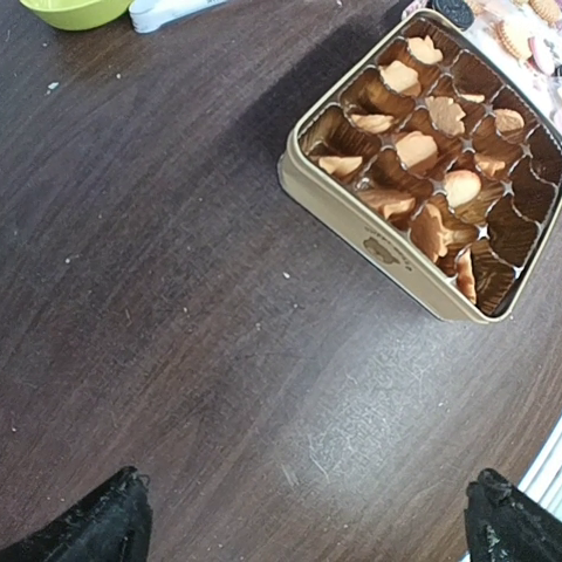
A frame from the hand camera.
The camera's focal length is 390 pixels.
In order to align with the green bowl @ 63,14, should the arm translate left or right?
left
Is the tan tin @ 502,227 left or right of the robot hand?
right
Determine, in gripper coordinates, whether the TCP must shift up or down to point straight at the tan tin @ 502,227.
up
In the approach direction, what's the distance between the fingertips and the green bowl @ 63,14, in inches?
7.7 inches
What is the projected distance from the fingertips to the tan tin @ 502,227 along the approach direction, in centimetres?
19.7 centimetres
